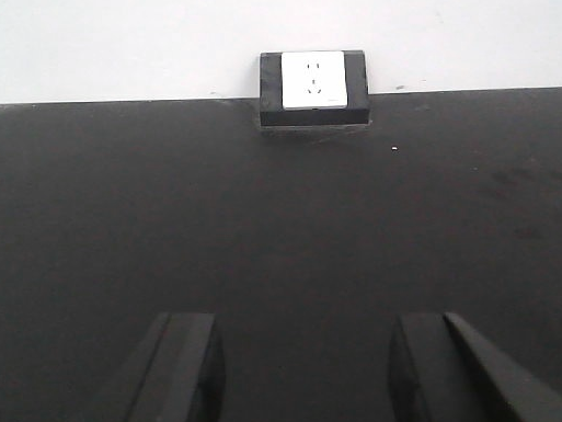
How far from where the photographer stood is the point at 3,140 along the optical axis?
72.5 centimetres

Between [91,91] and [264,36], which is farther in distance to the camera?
[91,91]

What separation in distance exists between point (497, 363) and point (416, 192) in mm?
526

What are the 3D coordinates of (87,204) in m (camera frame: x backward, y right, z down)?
(-0.610, -0.214, -0.007)

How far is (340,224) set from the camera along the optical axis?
56.4 cm

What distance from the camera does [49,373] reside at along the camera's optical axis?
17.20 inches

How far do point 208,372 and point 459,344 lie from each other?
0.155ft

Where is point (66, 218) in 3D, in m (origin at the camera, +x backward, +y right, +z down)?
(-0.592, -0.229, 0.008)

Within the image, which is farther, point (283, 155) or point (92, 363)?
point (283, 155)

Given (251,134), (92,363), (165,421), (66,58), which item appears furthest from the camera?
(66,58)

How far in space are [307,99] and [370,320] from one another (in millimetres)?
355

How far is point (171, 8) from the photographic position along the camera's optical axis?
2.375 ft

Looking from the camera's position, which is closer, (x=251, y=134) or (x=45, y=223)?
(x=45, y=223)

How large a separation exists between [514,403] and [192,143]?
2.150 ft

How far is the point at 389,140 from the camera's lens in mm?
691

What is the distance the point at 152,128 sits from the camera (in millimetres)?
737

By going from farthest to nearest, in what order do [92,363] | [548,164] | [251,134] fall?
1. [251,134]
2. [548,164]
3. [92,363]

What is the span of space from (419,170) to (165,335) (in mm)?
566

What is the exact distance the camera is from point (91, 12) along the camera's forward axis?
0.729 meters

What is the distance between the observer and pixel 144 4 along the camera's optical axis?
72.1 centimetres

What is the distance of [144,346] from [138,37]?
0.717 meters

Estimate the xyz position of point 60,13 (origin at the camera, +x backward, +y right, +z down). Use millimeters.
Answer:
(-730, -290, -261)

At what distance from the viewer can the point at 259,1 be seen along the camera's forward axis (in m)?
0.717
